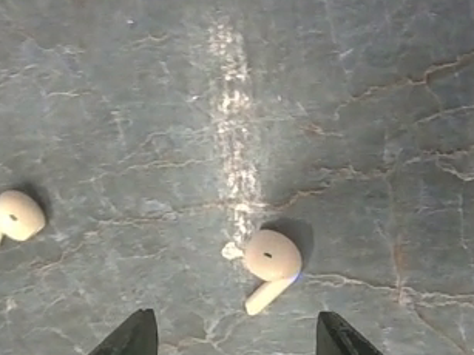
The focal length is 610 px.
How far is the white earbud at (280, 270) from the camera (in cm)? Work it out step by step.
True size ≈ 1.5 cm
Opposite edges: (251, 272), (300, 270)
Size in the image = √((300 − 251)² + (272 − 270)²) = 49 px
Depth = focal length × true size / size in the image = 610 × 1.5 / 49 = 18.7 cm
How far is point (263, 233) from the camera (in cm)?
18.8
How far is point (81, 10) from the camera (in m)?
0.186
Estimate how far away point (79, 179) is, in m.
0.208
